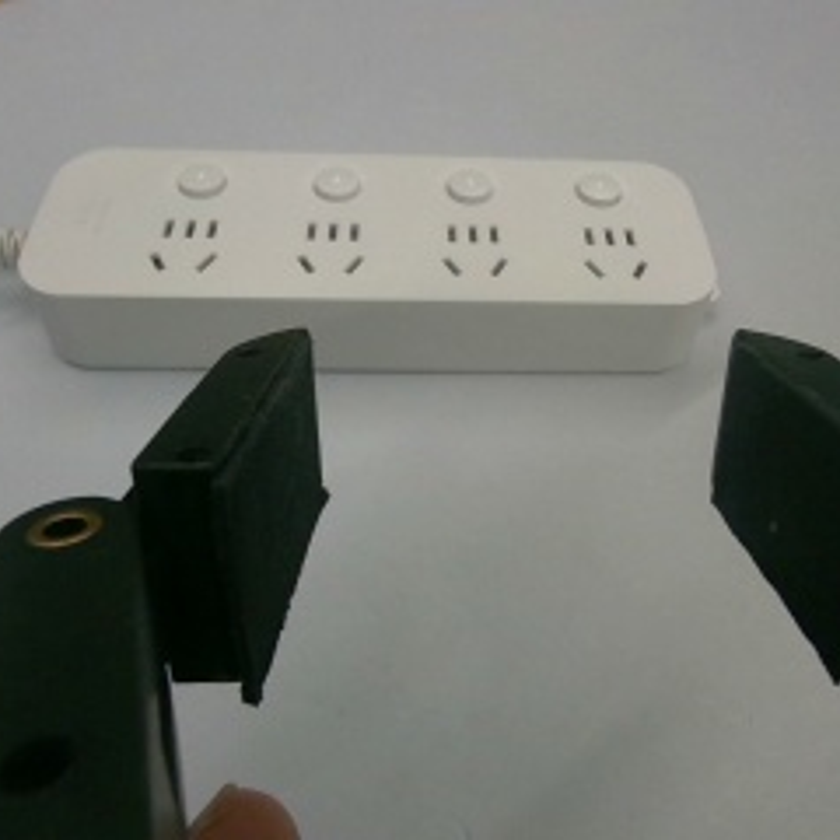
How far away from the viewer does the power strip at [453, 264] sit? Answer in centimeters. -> 22.5 centimeters
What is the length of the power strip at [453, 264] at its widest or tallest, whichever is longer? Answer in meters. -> 0.202 meters
